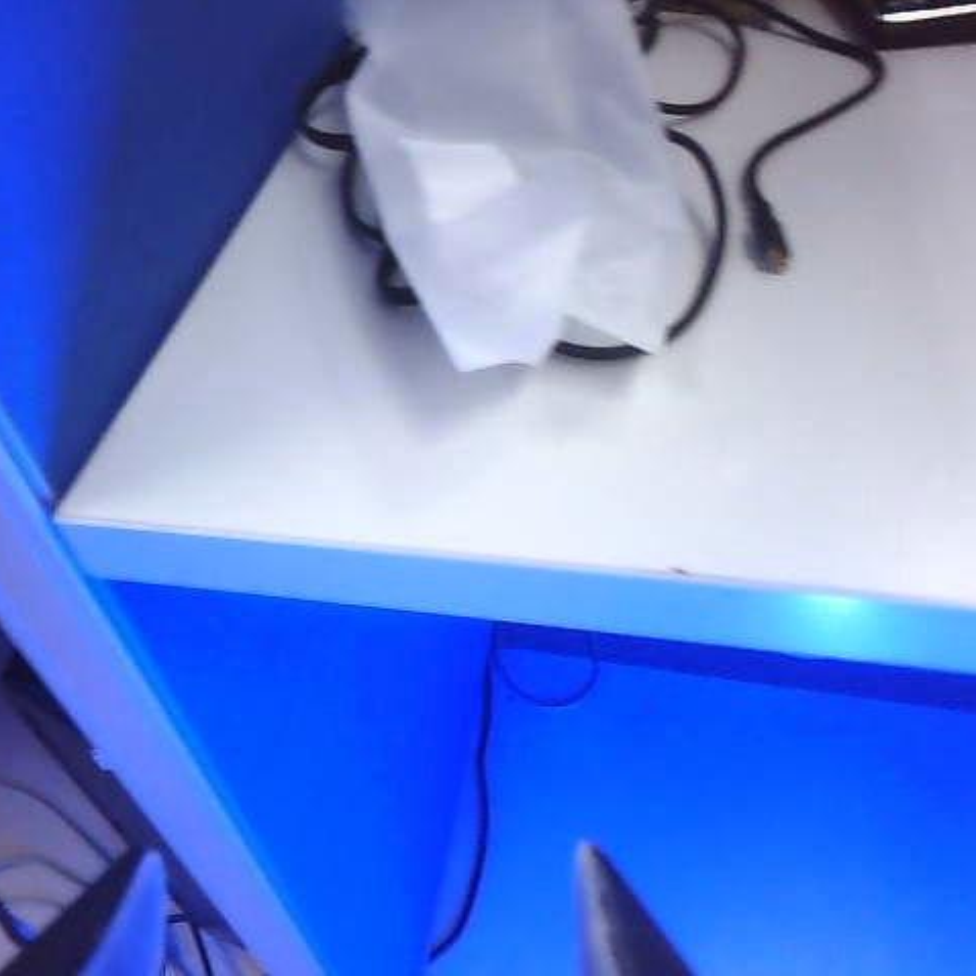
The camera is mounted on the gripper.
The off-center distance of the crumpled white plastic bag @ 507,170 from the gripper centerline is 0.024 m right.
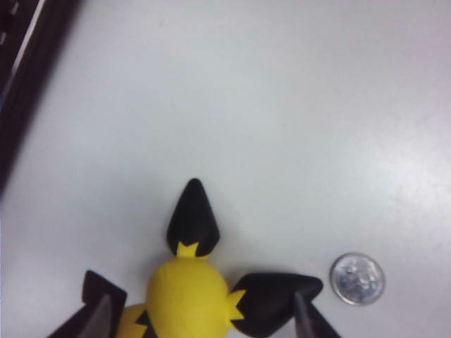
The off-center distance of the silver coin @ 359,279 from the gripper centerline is 0.055 m right.
